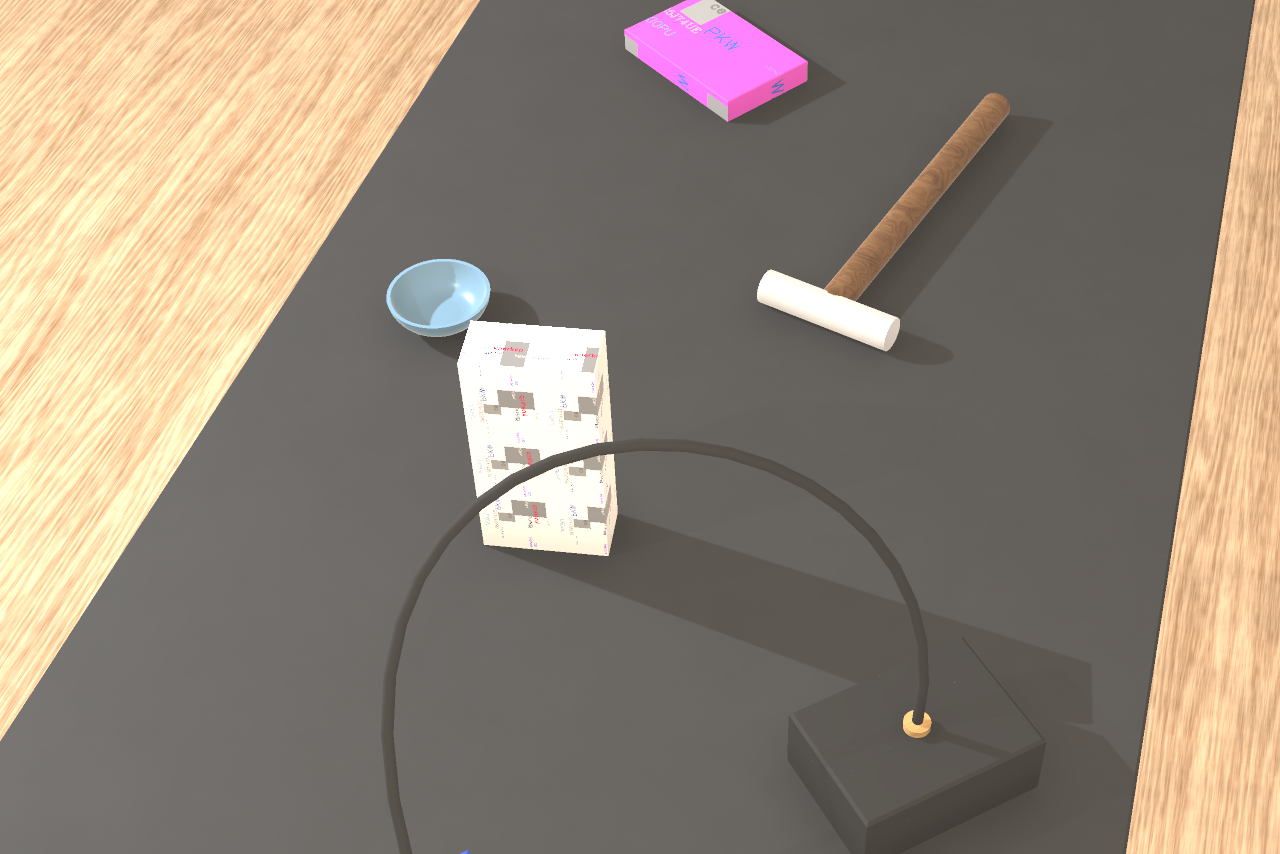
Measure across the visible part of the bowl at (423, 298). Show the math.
Real size ≈ 7.9 cm
Edges: (386, 298), (488, 298)
Size in the image = 488 - 386 = 102 px
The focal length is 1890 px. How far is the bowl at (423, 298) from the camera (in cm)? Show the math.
Depth = focal length · real size / size in the image = 1890 · 7.9 / 102 = 146.4 cm
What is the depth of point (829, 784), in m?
1.12
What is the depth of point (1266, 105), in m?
3.10
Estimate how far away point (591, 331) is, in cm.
120.0
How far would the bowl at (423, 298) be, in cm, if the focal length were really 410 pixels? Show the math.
Depth = focal length · real size / size in the image = 410 · 7.9 / 102 = 31.8 cm
